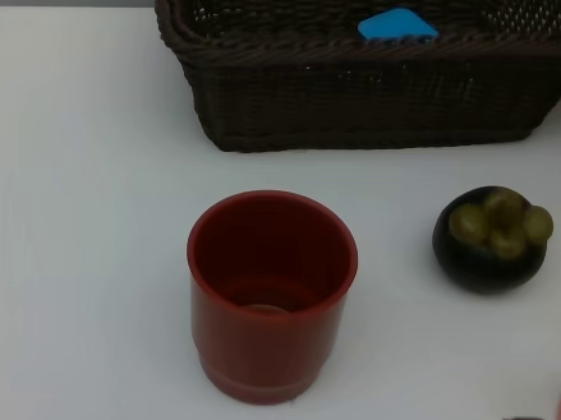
> Which vertical edge of the picture, right or left, is furthest from the blue eraser?
left
> From this camera angle, which side of the red cup should you search to find the blue eraser: left or right?
right
> If the photo were a map with north at the top, would the red cup be south of the blue eraser?
yes
> If pixels are streamed from the bottom row upward, does the blue eraser arrive after the red cup?
yes
